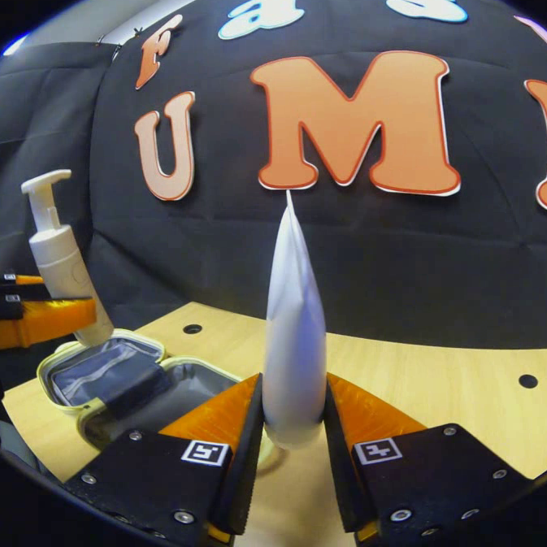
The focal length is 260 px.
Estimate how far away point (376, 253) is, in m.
0.439
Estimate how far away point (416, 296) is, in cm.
44.5
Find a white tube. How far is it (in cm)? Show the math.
Location: (294, 361)
Edges: (267, 319), (323, 319)
Apparent size = 323 - 267 = 56 px
True size ~ 2.1 cm
Depth = focal length * true size / apparent size = 260 * 2.1 / 56 = 9.8 cm
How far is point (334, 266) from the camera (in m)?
0.489
